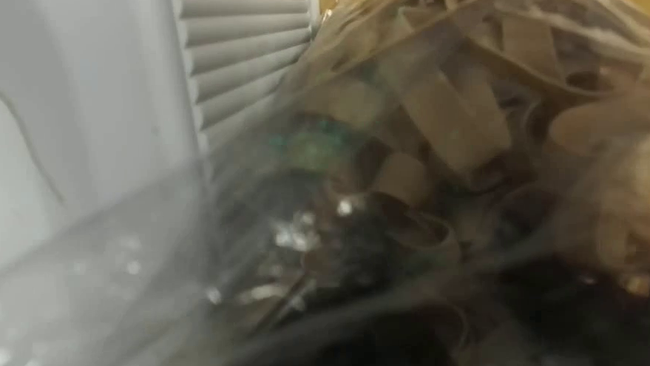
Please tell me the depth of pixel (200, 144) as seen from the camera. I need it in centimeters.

around 13.1 cm

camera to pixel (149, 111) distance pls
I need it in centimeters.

around 12.4 cm

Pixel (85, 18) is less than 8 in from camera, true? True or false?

true

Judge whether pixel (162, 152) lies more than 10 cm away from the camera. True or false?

true

